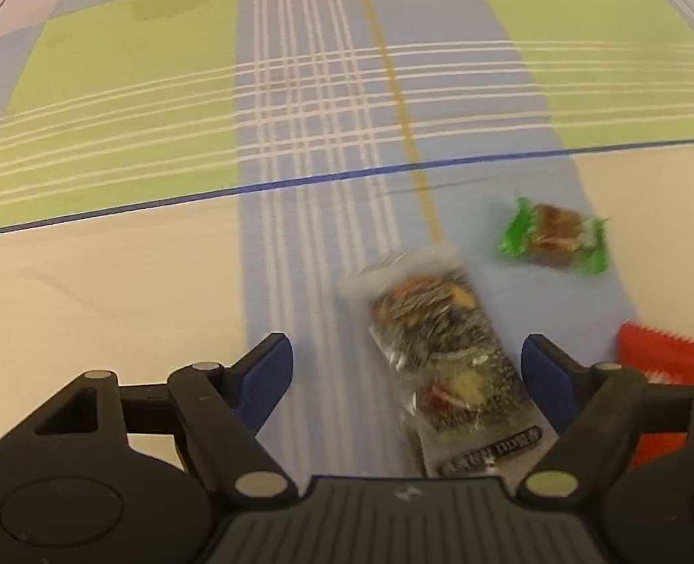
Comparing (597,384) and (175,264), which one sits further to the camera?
(175,264)

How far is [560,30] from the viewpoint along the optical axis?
0.240 meters

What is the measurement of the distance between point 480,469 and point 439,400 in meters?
0.025

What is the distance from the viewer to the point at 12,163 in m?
0.218

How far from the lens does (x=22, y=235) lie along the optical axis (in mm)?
200

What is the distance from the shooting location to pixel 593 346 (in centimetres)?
16.8

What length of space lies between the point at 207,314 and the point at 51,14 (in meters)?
0.277

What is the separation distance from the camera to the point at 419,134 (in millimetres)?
211

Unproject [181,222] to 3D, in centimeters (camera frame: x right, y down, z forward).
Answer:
(-6.9, -2.3, 19.9)

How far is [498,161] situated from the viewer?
8.01 inches

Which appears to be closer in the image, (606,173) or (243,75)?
(606,173)

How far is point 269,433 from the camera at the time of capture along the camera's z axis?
16.3 centimetres

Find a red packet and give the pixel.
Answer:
(667,354)

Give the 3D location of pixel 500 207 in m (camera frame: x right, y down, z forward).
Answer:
(0.062, -0.030, 0.194)

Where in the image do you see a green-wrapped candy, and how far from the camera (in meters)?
(554,237), 0.173 meters

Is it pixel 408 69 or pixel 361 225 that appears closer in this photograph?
pixel 361 225

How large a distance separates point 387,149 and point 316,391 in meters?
0.106

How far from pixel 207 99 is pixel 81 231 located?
89 millimetres

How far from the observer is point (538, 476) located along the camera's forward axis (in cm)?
6.4
